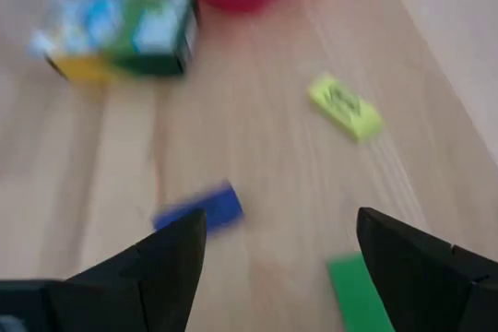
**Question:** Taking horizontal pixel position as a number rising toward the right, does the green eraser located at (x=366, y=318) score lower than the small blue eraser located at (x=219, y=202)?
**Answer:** no

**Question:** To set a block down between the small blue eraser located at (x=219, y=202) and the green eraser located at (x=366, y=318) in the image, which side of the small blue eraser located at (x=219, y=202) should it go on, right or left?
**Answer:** right

